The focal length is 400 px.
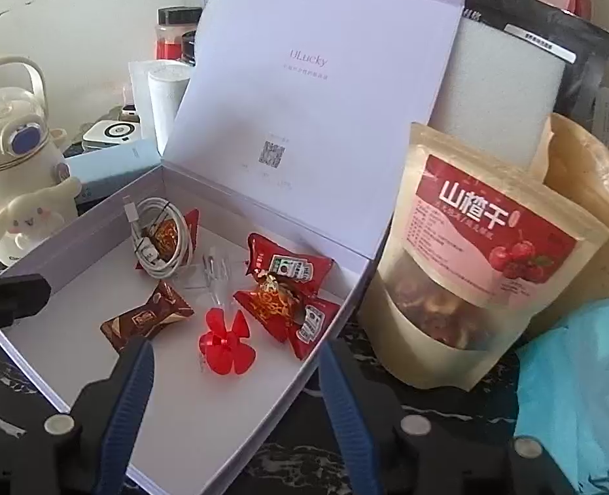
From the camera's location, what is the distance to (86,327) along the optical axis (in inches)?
11.08

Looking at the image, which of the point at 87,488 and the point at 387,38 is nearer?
the point at 87,488

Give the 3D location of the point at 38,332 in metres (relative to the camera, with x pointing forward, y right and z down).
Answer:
(0.268, -0.212, 0.072)

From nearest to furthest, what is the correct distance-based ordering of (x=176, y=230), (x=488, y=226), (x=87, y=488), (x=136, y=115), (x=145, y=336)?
(x=87, y=488) → (x=488, y=226) → (x=145, y=336) → (x=176, y=230) → (x=136, y=115)

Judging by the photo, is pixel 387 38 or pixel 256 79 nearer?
pixel 387 38

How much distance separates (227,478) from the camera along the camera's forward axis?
8.13 inches

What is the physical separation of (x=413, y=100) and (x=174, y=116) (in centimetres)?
23.3

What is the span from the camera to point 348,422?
0.093 metres

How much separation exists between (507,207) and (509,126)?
102 millimetres

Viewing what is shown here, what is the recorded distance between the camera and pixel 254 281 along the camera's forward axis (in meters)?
0.339

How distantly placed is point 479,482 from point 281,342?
0.241 metres

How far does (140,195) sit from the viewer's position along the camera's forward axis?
0.353 m

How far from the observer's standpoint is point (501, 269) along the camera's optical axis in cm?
22.4

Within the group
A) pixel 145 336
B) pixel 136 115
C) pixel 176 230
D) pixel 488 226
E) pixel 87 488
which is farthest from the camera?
pixel 136 115

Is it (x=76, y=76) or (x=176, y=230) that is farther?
(x=76, y=76)

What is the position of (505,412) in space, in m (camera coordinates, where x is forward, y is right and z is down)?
(0.285, 0.172, 0.134)

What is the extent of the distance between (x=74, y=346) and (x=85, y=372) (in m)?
0.026

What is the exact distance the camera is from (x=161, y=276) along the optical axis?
0.311 meters

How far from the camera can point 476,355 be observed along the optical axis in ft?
0.878

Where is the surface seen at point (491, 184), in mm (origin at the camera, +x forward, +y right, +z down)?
(217, 111, -35)

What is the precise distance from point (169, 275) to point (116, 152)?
7.96 inches

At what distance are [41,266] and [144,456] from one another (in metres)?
0.171

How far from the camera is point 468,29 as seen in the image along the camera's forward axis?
0.878ft
